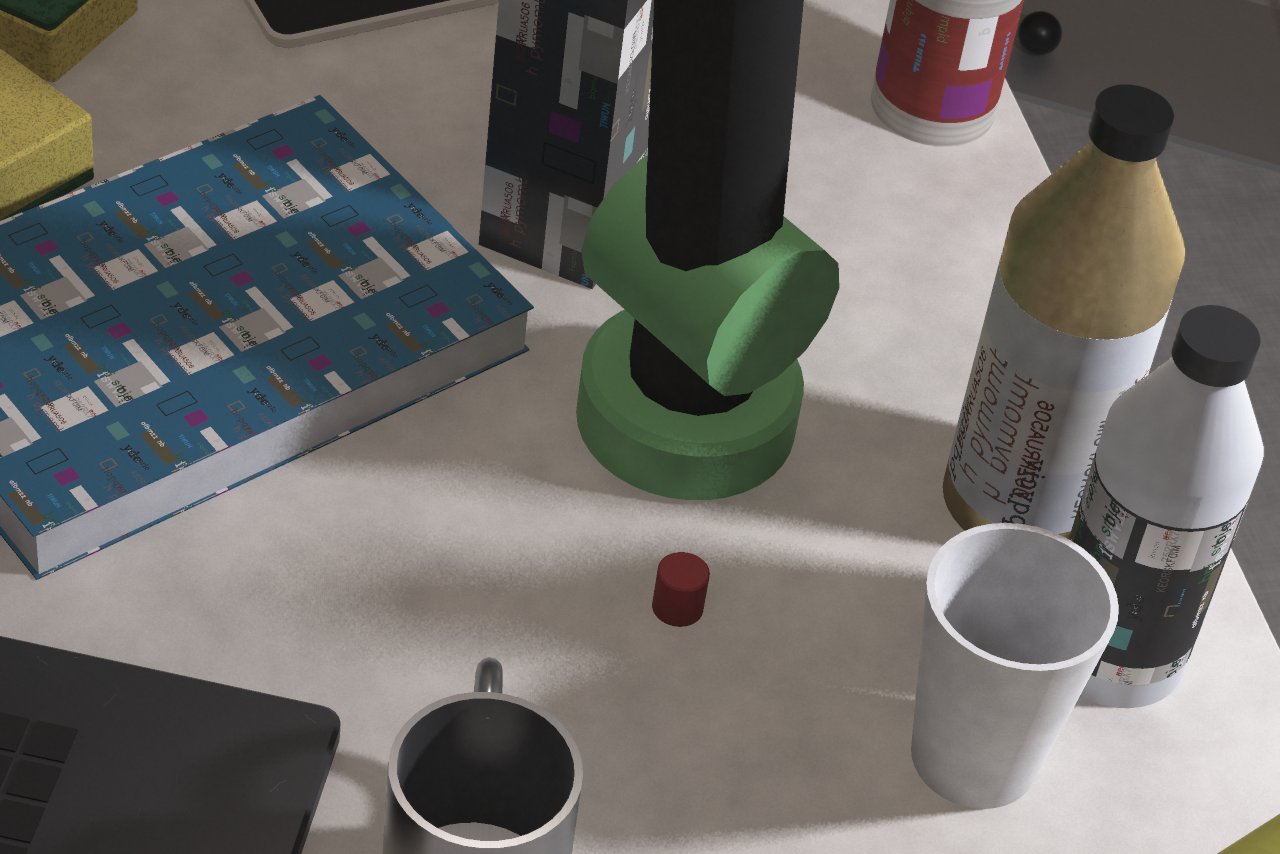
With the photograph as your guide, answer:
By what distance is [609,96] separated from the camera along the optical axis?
4.055 feet

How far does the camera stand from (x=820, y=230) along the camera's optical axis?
1.360 meters

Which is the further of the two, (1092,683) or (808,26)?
(808,26)

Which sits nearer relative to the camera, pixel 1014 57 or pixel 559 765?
pixel 559 765

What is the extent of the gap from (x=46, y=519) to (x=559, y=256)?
279 mm

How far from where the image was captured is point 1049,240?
1.123 m

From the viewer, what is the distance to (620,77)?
123.0 centimetres

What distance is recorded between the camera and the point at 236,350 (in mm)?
1229

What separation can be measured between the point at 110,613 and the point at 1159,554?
413mm

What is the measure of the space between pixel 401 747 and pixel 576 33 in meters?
0.344

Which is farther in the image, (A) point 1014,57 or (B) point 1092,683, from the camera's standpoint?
(A) point 1014,57

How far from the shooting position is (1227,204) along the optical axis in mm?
2713

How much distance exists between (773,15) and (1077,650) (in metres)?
0.269

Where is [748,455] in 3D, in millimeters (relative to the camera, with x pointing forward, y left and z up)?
(1215, -45, -12)

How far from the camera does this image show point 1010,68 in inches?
110.58

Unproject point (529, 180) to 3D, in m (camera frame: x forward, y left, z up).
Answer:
(1.288, 0.049, 0.109)

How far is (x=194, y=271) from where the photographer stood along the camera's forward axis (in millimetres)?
1259
